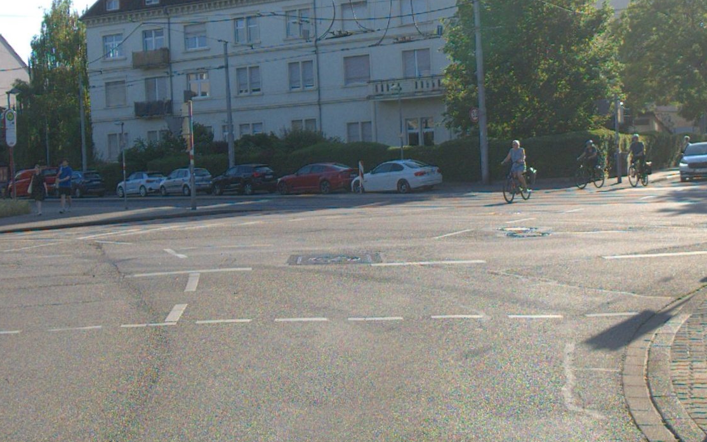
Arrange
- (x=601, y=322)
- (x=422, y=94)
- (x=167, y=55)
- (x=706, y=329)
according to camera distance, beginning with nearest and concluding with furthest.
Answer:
(x=706, y=329) < (x=601, y=322) < (x=422, y=94) < (x=167, y=55)

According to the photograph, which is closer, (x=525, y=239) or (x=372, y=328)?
(x=372, y=328)

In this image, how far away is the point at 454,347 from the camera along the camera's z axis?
8.02 m

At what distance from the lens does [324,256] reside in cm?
1445

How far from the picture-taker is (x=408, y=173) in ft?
147

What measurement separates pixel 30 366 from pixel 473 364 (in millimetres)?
3279

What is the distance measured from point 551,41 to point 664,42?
111 feet

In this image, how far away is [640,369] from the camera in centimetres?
730

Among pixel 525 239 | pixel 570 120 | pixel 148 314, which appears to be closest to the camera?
pixel 148 314

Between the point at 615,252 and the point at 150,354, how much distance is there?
7.93 m

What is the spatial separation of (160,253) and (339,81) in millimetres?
55967

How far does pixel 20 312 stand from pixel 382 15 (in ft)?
198

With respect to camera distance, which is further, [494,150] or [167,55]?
[167,55]

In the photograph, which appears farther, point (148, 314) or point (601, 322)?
point (148, 314)

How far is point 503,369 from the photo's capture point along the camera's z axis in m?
7.25

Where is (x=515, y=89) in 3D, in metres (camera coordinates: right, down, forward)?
(7.55, -5.83, 47.95)

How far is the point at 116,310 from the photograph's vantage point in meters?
10.2

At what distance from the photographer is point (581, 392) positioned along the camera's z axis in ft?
22.0

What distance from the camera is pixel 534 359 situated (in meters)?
7.65

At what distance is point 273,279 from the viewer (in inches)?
476

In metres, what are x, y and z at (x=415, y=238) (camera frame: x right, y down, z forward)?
(0.98, 0.26, 16.49)

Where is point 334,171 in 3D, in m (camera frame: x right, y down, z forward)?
(-0.88, -2.26, 48.61)

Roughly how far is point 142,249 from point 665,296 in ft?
28.6
